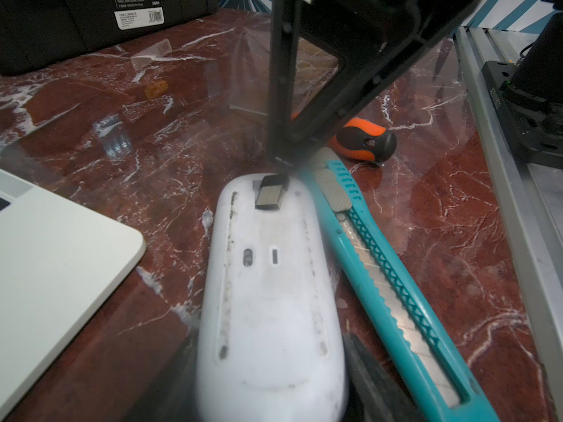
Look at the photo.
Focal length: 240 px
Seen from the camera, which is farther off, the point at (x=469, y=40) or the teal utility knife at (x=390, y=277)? point at (x=469, y=40)
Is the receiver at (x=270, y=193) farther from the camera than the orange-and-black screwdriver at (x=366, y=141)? Nope
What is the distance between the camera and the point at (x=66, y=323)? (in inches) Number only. 3.7
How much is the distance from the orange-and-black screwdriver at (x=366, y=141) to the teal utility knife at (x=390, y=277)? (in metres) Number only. 0.097
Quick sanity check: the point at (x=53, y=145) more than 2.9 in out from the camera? Yep
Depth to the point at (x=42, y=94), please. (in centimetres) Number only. 23.9
